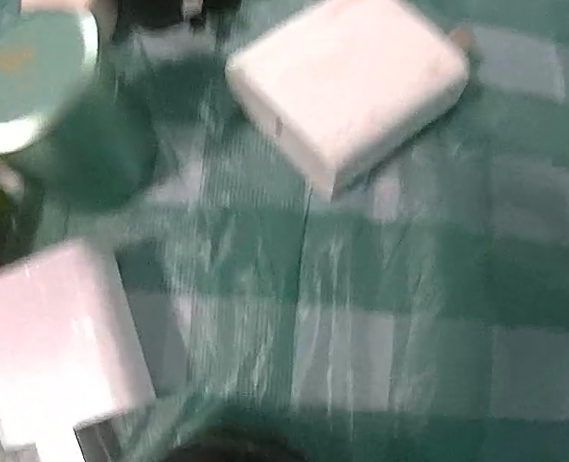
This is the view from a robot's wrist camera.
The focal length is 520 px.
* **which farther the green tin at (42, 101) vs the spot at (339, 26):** the spot at (339, 26)
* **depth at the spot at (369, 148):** 146 mm
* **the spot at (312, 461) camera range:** 141 mm
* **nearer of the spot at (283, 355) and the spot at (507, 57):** the spot at (283, 355)
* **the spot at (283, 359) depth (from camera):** 149 mm
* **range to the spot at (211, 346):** 151 mm
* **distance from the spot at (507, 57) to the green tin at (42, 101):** 155 mm
